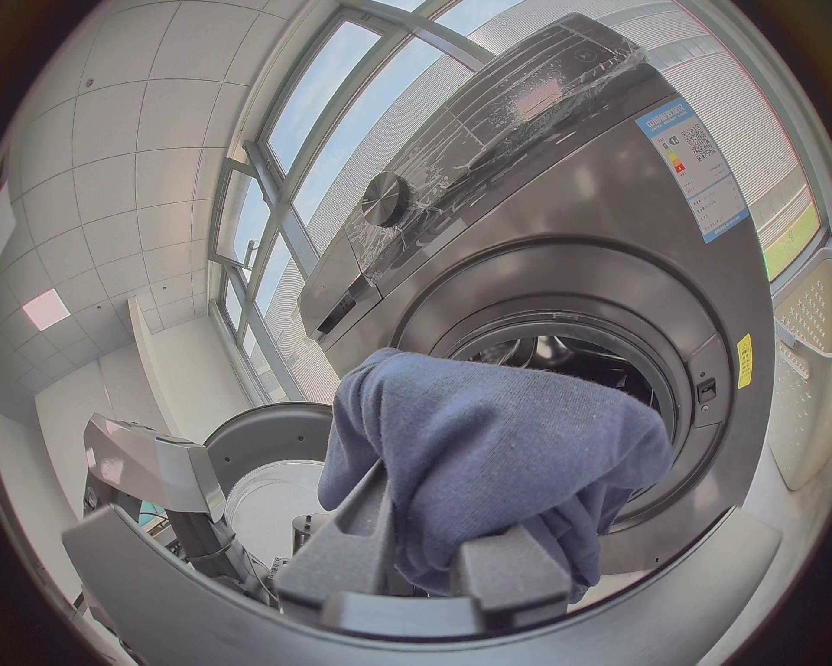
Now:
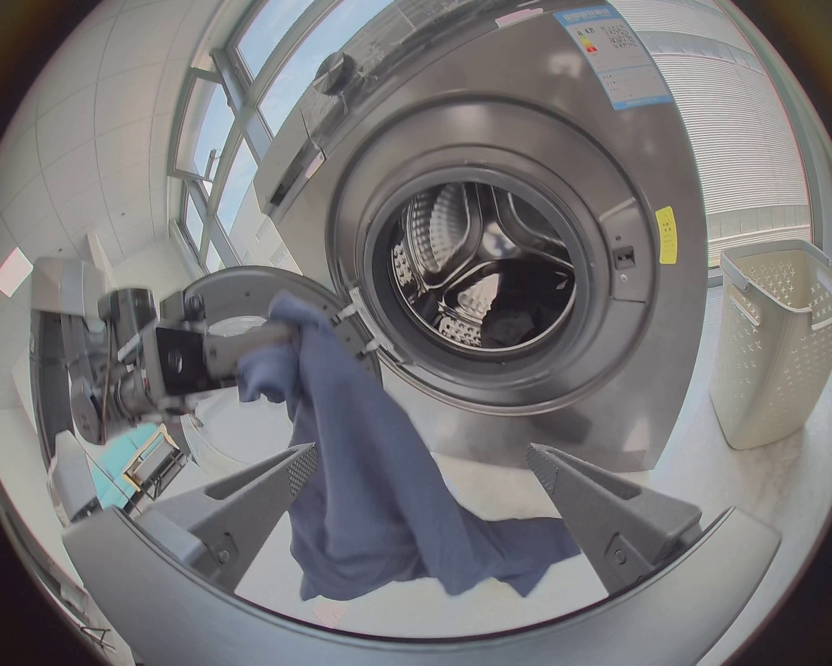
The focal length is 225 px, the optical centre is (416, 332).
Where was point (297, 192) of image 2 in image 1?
[350, 325]
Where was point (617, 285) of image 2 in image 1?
[699, 416]
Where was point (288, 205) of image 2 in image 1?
[339, 336]
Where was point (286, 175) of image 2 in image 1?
[337, 308]
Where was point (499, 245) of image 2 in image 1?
[554, 350]
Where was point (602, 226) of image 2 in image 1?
[688, 365]
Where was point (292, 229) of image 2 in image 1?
[343, 361]
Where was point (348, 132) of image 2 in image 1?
[408, 273]
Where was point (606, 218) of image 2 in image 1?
[692, 358]
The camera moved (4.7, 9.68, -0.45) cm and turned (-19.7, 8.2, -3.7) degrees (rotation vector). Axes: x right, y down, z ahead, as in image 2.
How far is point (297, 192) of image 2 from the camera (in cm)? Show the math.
Same point in image 1: (350, 325)
Lens distortion: too large to triangulate
Estimated depth ~ 29.6 cm
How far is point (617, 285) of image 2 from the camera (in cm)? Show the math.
Same point in image 1: (699, 416)
Lens distortion: too large to triangulate
Estimated depth ~ 18.4 cm
